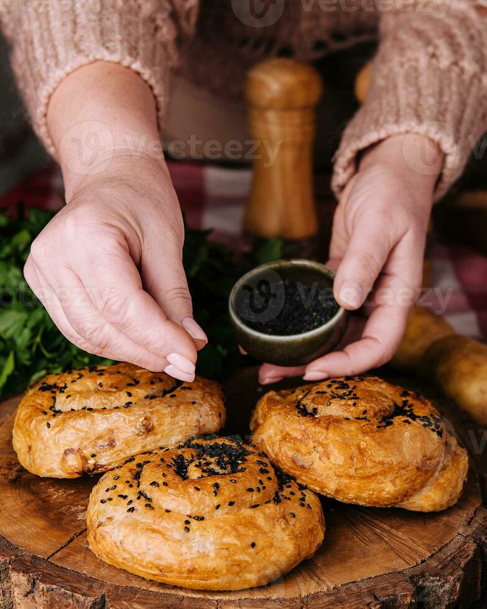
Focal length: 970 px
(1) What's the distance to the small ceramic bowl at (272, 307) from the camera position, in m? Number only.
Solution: 0.570
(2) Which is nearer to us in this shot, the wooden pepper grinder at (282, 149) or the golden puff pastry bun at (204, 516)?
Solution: golden puff pastry bun
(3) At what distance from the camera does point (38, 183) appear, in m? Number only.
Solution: 0.987
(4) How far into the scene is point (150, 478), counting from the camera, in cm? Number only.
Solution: 47.8
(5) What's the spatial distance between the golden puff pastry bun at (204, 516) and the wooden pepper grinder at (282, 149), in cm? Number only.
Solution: 41.6
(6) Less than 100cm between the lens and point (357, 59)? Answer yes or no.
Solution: yes
